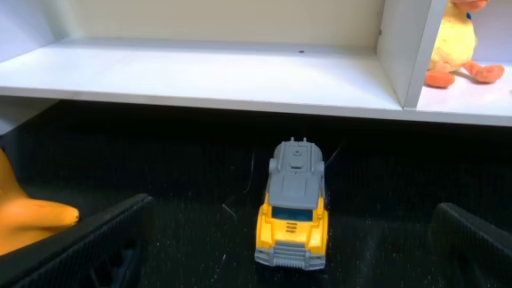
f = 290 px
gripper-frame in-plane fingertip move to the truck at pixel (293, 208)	0.01 m right, 0.08 m down
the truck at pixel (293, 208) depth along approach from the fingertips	0.10 m
